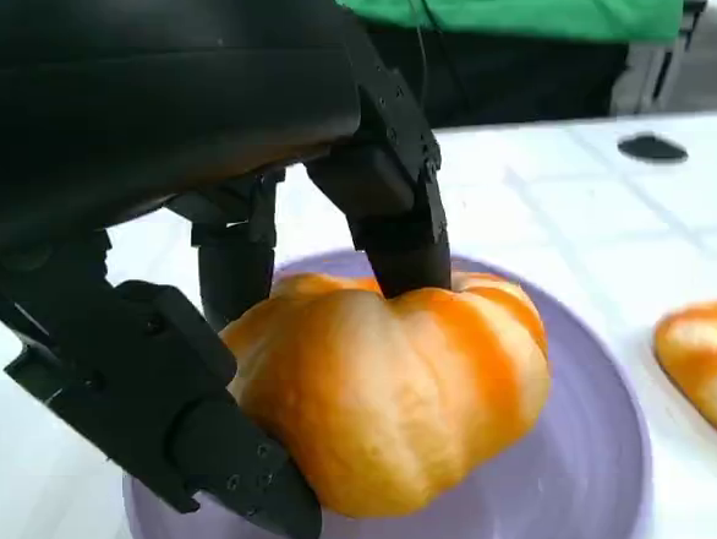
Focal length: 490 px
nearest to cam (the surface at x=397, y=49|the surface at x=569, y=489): The surface at x=569, y=489
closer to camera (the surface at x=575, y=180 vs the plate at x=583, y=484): The plate at x=583, y=484
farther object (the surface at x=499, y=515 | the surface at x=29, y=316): The surface at x=499, y=515
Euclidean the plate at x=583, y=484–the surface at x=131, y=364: 0.166 meters
